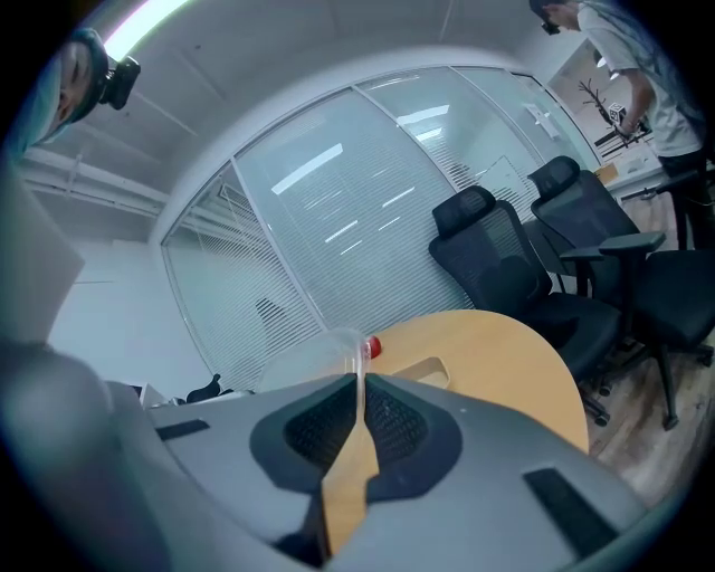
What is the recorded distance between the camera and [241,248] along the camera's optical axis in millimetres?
1009

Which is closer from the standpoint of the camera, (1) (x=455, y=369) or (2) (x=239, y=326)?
(1) (x=455, y=369)

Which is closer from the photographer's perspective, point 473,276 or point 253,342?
point 473,276

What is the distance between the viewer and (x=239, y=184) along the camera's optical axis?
988 millimetres

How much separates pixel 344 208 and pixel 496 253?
877 millimetres

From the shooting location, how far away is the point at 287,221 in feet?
3.218

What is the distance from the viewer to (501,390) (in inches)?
7.82

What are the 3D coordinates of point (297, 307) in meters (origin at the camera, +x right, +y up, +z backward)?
(-0.373, -0.123, -0.986)

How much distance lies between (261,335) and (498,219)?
1584mm

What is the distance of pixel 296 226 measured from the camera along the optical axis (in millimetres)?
978

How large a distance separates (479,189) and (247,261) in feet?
4.791

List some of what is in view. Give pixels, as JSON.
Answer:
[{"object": "lid", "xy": [318, 358]}]

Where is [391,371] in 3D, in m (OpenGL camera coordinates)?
(0.096, -0.249, -0.466)

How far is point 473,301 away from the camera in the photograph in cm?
75.8

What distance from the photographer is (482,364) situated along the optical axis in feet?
0.913

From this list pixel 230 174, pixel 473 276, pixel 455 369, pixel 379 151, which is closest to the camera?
pixel 455 369

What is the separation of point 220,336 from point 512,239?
6.564 ft

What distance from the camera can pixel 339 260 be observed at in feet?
3.178
